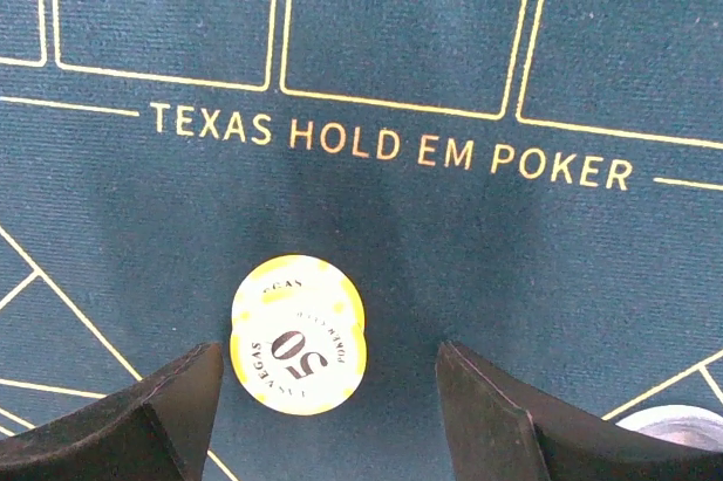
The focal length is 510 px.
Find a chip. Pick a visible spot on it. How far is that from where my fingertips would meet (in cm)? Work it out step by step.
Where the fingertips would meet: at (328, 351), depth ≈ 14.9 cm
Chip: at (298, 348), depth ≈ 14.7 cm
Ahead = object depth - fingertip depth = 14.7 - 14.9 = -0.2 cm
Right of the fingertips ≈ -0.9 cm
Down from the fingertips ≈ -0.1 cm
Straight-line distance = √(ahead² + right² + down²) = √((-0.2)² + (-0.9)² + (-0.1)²) = 0.9 cm
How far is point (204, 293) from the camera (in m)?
0.155
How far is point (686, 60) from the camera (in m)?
0.126
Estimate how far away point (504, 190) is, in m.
0.139
